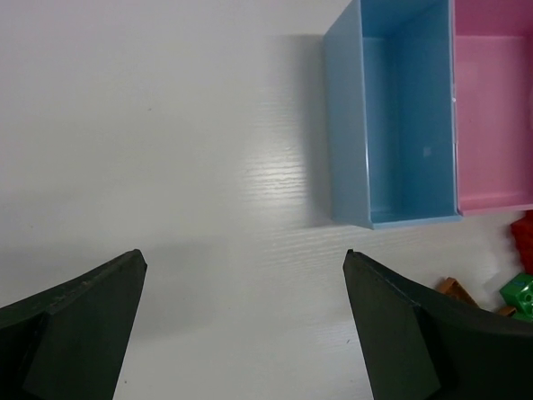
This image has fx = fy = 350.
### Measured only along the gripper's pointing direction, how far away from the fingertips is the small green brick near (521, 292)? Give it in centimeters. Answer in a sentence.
The forward distance from the fingertips along the gripper's pointing direction to the small green brick near (521, 292) is 8.0 centimetres.

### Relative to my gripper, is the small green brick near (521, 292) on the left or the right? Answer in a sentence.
With the gripper as reference, the small green brick near (521, 292) sits to the right.

